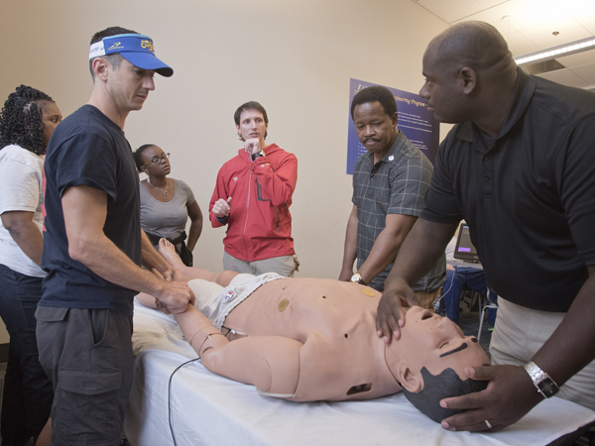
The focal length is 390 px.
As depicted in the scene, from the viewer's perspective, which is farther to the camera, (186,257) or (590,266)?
(186,257)

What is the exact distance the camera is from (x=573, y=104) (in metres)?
1.01

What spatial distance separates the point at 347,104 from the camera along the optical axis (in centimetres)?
473

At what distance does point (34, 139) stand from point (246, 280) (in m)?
1.24

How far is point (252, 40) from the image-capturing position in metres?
3.93

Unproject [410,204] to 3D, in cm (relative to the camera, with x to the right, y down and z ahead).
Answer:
(54, -9, 185)

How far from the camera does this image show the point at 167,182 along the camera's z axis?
3.02 meters

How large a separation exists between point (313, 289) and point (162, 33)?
9.71 feet

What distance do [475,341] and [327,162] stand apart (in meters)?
3.64

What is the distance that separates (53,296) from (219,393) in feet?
2.08

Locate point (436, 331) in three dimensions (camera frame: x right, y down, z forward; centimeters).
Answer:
(41, 32, 114)

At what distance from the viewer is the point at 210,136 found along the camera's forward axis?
3.71 m

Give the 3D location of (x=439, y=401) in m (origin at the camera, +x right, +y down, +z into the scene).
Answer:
(0.38, 0.48, 1.04)

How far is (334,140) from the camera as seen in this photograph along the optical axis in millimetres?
4676

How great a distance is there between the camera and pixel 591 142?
934 mm

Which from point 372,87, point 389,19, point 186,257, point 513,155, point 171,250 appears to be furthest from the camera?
point 389,19

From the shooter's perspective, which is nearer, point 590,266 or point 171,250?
point 590,266

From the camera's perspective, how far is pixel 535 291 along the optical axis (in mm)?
1221

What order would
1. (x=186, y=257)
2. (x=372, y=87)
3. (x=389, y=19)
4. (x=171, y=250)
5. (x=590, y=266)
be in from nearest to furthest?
1. (x=590, y=266)
2. (x=372, y=87)
3. (x=171, y=250)
4. (x=186, y=257)
5. (x=389, y=19)

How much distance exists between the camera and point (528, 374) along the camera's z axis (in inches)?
35.4

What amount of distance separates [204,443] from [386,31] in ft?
17.3

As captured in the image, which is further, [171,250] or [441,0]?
[441,0]

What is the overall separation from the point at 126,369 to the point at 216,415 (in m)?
0.41
